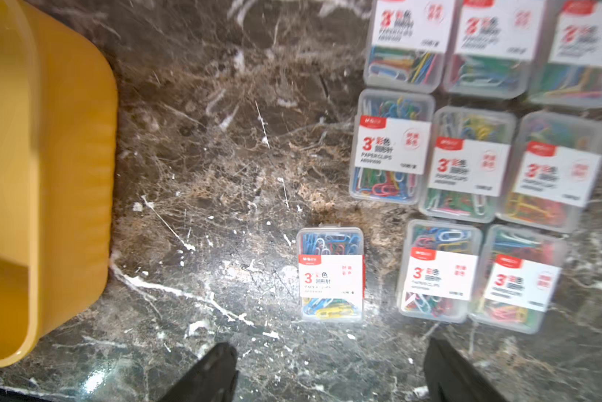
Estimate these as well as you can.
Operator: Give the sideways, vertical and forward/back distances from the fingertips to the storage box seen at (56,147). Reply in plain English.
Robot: 17.5 cm to the left, 5.3 cm up and 9.3 cm forward to reach the storage box seen at (56,147).
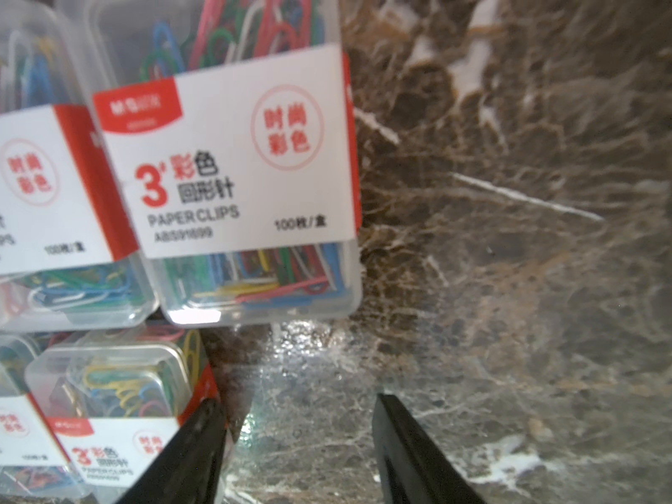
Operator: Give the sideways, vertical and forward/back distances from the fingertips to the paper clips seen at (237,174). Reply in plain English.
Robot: 1.3 cm to the left, 7.5 cm up and 0.6 cm back to reach the paper clips seen at (237,174).
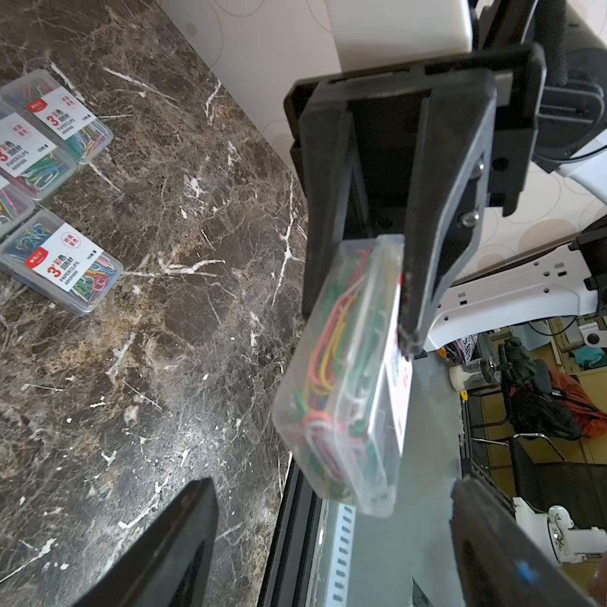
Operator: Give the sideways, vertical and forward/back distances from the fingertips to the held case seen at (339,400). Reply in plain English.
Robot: 0.2 cm to the right, 3.5 cm up and 0.3 cm back to reach the held case seen at (339,400).
